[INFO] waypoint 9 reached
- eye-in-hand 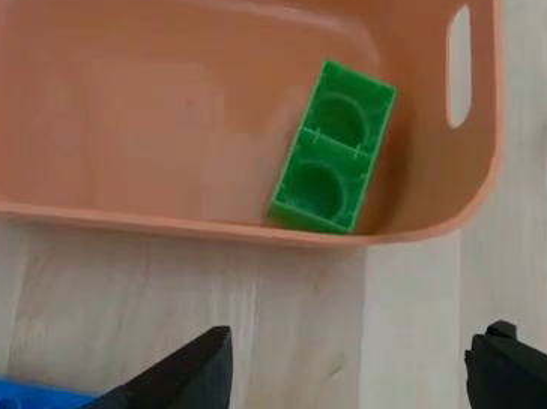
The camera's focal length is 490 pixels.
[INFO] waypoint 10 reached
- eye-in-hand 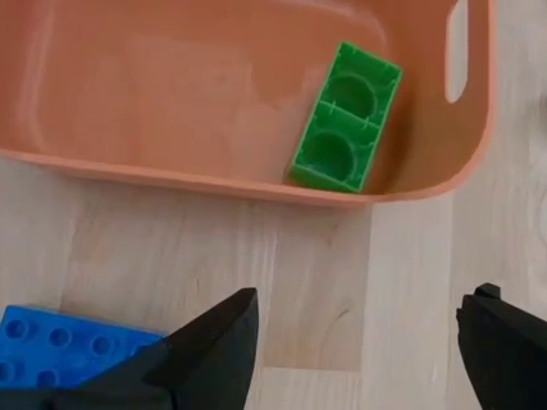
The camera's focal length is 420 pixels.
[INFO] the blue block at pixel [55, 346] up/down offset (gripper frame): Down: 4cm.
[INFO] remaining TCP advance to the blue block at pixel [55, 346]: 4cm.
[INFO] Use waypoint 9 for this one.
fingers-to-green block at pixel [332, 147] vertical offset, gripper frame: Up: 3cm.
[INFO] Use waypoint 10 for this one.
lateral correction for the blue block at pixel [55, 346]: Left.
